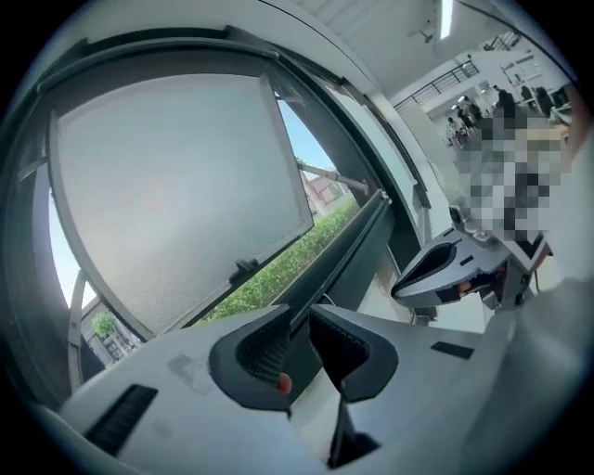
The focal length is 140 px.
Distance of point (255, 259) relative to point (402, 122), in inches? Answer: 122.3 inches
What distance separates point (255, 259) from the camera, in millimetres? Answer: 489 millimetres
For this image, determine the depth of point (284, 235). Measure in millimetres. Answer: 584 millimetres
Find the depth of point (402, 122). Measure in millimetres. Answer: 1712 millimetres
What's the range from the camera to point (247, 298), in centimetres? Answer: 96.0 centimetres
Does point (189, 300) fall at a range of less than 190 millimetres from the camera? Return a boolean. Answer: false
